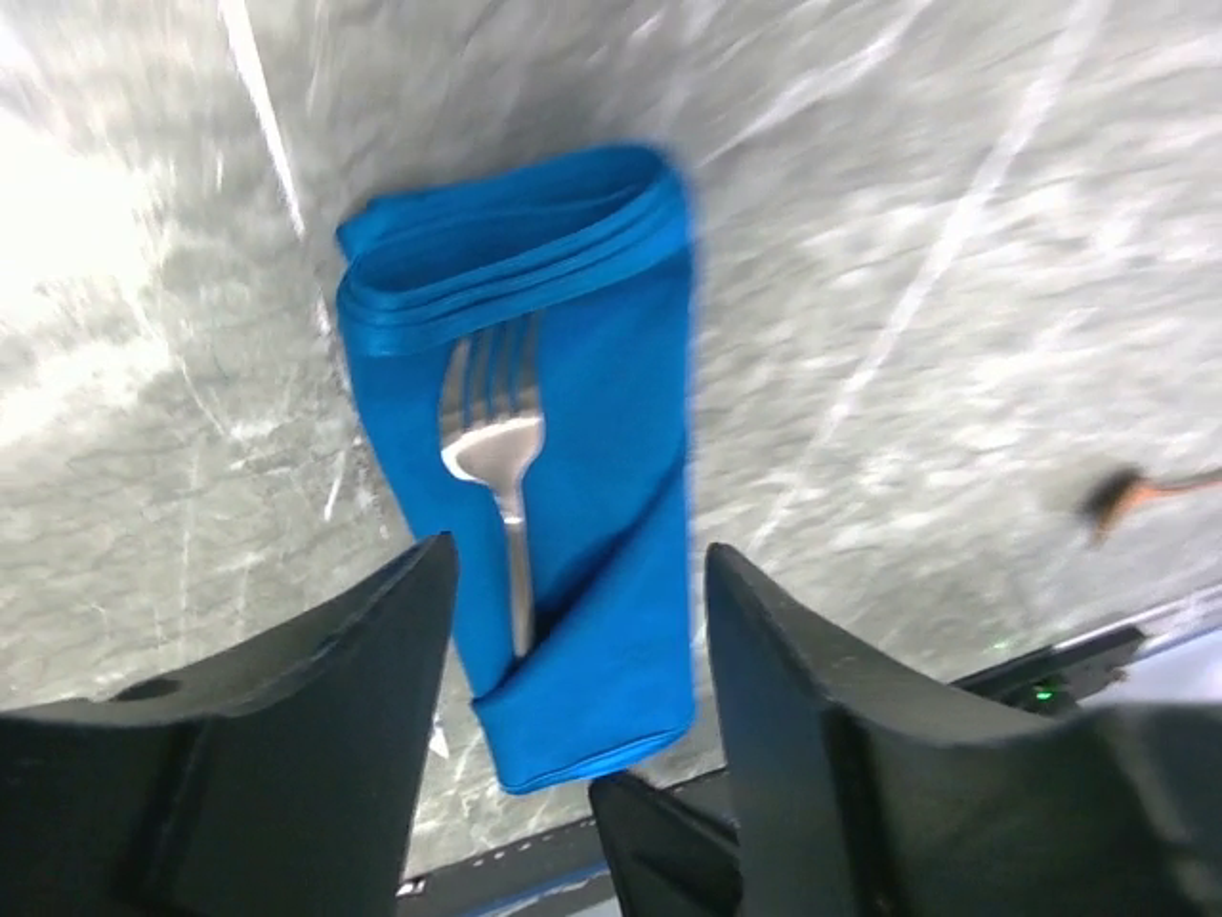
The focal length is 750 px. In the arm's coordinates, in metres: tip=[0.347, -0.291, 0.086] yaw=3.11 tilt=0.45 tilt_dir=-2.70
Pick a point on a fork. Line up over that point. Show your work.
Fork: at (489, 409)
Spot straight below the gripper: (502, 407)
Offset right in the image ≈ -0.003 m
Offset up in the image ≈ 0.001 m
Image right, in the arm's axes = (cos(yaw), sin(yaw)) = (cos(3.11), sin(3.11)) = (-1.000, 0.032)
Image up, in the arm's axes = (-sin(yaw), cos(yaw)) = (-0.032, -1.000)
Move = offset right × image right + offset up × image up = -0.003 × (-1.000, 0.032) + 0.001 × (-0.032, -1.000) = (0.003, -0.001) m
New position = tip + move = (0.347, -0.291) + (0.003, -0.001) = (0.350, -0.292) m
Distance to move = √(0.003² + (-0.001)²) = 0.003 m
Already lined up (within 0.02 m)? 0.003 < 0.02, so yes
